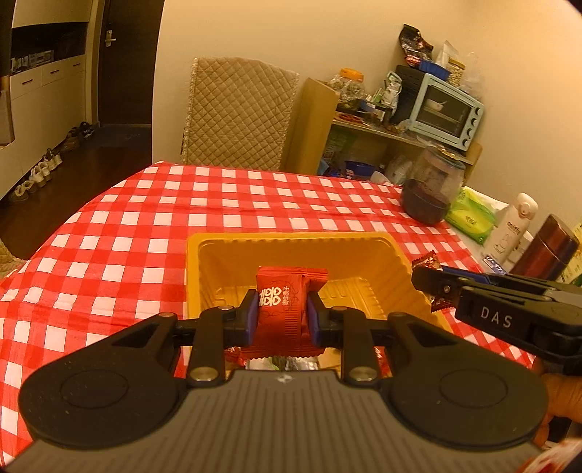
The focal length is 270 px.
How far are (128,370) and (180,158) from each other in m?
1.428

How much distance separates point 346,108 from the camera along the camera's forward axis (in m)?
1.104

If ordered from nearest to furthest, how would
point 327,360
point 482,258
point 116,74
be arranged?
point 327,360
point 482,258
point 116,74

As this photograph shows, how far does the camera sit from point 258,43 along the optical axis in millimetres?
1033

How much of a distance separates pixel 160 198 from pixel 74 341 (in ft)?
0.943

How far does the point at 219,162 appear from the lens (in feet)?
3.662

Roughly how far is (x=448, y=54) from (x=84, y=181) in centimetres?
255.3

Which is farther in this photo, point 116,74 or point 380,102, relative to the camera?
point 116,74

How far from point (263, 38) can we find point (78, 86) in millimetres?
2211

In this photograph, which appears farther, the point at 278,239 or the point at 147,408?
the point at 278,239

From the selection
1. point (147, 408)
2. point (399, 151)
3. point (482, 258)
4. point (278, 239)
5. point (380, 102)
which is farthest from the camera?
point (399, 151)

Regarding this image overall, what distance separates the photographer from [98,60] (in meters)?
1.966

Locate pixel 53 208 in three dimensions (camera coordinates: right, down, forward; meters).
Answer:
(-1.569, -0.144, 1.350)

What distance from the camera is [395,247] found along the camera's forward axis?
0.351 metres

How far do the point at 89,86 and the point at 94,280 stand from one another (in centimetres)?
296.0

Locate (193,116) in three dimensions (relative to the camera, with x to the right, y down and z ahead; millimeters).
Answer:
(-359, -452, 972)

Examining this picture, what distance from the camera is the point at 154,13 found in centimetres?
181.9

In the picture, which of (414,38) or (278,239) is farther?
(414,38)

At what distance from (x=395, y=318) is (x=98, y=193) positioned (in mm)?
2035

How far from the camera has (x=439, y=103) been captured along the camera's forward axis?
3.463ft

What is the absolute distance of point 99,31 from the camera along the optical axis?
174.1 centimetres

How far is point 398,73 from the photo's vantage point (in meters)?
1.130

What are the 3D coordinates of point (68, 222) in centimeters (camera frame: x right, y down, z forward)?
(-34.6, -1.1, 33.6)
